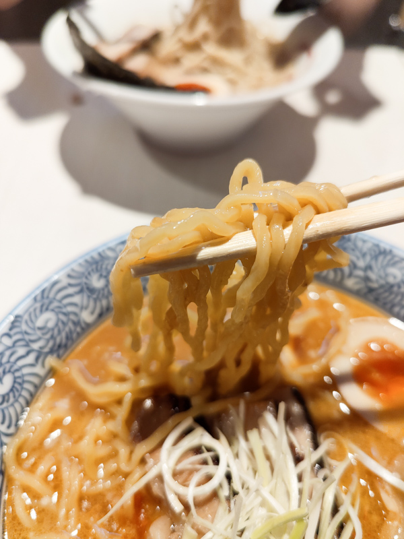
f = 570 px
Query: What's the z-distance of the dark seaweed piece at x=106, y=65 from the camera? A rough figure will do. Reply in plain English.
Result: The dark seaweed piece at x=106, y=65 appears at a camera distance of 37 cm.
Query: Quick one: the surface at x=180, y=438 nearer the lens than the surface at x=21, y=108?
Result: Yes
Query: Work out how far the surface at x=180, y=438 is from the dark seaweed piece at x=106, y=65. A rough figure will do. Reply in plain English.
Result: distance from the surface at x=180, y=438 to the dark seaweed piece at x=106, y=65 is roughly 24 cm
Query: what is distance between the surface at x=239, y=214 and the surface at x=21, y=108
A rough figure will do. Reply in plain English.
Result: The straight-line distance between the surface at x=239, y=214 and the surface at x=21, y=108 is 29 cm.
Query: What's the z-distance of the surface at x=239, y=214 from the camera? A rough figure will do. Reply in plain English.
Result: The surface at x=239, y=214 has a depth from the camera of 26 cm.
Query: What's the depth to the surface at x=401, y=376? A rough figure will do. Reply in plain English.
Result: The distance from the camera to the surface at x=401, y=376 is 32 cm.
